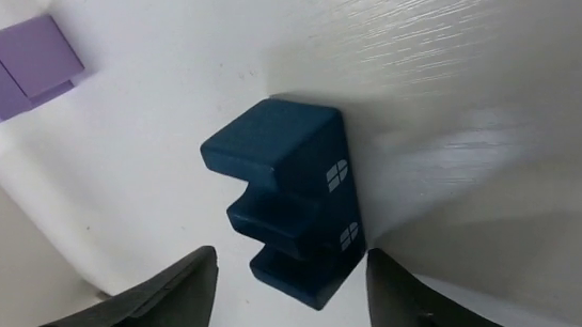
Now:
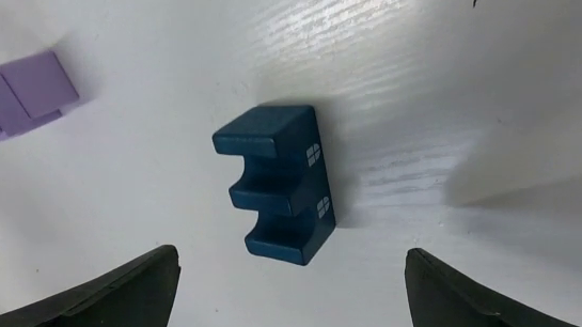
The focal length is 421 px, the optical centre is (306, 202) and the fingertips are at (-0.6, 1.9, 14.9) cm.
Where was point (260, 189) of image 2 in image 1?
[264, 218]
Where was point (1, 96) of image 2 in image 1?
out of view
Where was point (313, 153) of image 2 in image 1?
[337, 173]
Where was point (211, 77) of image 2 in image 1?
[215, 57]
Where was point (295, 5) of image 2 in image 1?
out of view
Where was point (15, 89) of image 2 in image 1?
[6, 64]
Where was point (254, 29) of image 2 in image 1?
out of view
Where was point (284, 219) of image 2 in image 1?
[293, 259]
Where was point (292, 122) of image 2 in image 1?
[301, 142]
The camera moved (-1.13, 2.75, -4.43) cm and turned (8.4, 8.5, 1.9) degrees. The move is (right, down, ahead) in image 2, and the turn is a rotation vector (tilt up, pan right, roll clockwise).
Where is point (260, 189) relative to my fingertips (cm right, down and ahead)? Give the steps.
Match in image 1: (264, 218)
Lens distortion: small
Corrected for the turn = (264, 218) rotated by (-8.4, -8.5, -1.9) degrees = (200, 285)
Shift in y = 285 - 189 = 96 px
Pixels from centre = 285 - 202 = 83 px
Depth = (focal length · move down - pixels from centre · move ahead) / shift = (421 · 2.75 - 83 · (-4.43)) / 96 = (1157.75 - (-367.69)) / 96 = 1525.44 / 96 = 15.9 cm
Right of the camera = (x - centre x) · depth / focal length = (260 - 306) · 15.9 / 421 = -1.7 cm
Down from the camera = (y - centre y) · depth / focal length = (189 - 202) · 15.9 / 421 = -0.5 cm
From the fingertips = (right, down, depth) - fingertips = (-1.7, -0.5, 15.9) - (-0.6, 1.9, 14.9) = (-1.1, -2.4, 1.0) cm
Between the fingers? no
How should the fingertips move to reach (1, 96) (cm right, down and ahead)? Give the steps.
Match in image 1: out of view, so can't triangulate
Depth by eye ≈ 21.0 cm
Right of the camera ≈ -15.5 cm
Down from the camera ≈ -5.3 cm
From the fingertips = (right, down, depth) - fingertips = (-15.5, -5.3, 21.0) - (-0.6, 1.9, 14.9) = (-14.9, -7.2, 6.1) cm
Between the fingers? no
